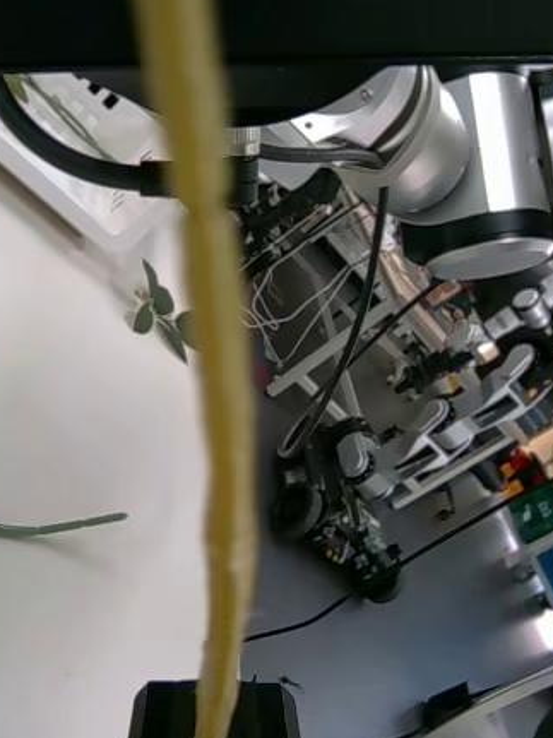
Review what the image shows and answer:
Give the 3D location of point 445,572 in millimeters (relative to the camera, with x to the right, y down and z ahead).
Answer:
(854, 1036, 3487)

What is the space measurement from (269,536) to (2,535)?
193.4 centimetres

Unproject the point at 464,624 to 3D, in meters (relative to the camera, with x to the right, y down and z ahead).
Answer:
(0.882, 1.205, 3.242)

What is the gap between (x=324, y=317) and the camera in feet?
13.105

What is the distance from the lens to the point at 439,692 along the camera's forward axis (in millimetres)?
2583

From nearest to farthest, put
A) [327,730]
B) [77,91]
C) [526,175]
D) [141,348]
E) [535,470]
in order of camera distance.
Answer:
[526,175] → [141,348] → [77,91] → [327,730] → [535,470]

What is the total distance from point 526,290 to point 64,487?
1.985 metres

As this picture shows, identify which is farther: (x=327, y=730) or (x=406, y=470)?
(x=406, y=470)

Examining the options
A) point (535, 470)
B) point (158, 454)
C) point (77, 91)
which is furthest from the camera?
point (535, 470)

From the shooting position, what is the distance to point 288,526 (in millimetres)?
2259

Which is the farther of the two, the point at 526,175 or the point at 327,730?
the point at 327,730

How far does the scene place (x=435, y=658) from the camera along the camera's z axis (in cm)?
273.7

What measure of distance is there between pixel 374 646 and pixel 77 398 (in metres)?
2.137

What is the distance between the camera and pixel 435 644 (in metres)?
2.818

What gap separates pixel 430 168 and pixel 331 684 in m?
1.958

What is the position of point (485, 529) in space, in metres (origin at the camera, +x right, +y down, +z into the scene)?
(1.414, 1.098, 4.703)

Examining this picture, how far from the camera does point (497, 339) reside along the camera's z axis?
2.340m

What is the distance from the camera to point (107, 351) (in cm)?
60.4

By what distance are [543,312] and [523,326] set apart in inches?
5.45

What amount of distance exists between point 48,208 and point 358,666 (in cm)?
196.5

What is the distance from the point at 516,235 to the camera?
1.310 ft

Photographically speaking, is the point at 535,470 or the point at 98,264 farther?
the point at 535,470

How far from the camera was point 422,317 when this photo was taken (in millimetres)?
2860
